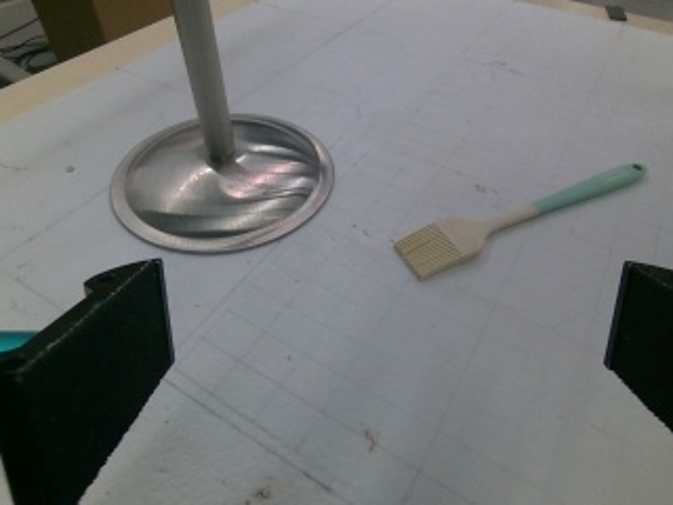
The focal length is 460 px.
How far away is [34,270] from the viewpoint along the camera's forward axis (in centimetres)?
25.6

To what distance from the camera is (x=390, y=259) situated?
0.876 ft

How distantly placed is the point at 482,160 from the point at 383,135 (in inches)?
3.02

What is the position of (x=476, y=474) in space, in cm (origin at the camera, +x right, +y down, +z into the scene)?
(5.8, 9.2, 18.8)

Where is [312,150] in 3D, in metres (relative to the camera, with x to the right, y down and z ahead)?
(-0.017, -0.074, 0.333)

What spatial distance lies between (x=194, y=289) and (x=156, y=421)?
0.073 m

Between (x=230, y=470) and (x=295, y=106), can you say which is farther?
(x=295, y=106)

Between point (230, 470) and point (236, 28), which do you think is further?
point (236, 28)

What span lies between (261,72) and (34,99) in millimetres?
192

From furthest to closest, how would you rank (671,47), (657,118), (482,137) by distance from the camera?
1. (671,47)
2. (657,118)
3. (482,137)

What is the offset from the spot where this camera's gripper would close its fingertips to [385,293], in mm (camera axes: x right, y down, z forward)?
(16, 15, 137)

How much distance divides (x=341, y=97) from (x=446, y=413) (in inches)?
10.99

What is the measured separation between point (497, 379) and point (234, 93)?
0.310 metres

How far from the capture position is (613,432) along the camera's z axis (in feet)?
0.658

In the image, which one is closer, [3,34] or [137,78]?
[137,78]

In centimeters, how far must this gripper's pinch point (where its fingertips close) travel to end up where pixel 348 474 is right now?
11.2

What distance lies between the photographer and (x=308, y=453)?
193 millimetres

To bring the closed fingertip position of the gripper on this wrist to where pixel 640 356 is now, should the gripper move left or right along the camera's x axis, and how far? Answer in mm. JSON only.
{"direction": "right", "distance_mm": 44}

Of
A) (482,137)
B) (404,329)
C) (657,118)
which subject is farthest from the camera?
(657,118)

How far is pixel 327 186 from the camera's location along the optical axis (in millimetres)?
307

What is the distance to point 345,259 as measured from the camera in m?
0.266

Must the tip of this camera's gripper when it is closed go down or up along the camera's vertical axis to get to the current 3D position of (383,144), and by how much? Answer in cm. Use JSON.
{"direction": "up", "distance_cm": 8.9}

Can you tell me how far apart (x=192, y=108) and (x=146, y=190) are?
0.108 m

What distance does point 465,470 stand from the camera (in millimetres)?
189

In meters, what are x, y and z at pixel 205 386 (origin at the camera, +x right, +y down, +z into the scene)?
(-0.061, 0.062, 0.213)

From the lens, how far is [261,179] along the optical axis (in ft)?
1.010

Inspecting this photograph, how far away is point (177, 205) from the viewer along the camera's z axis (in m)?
0.289
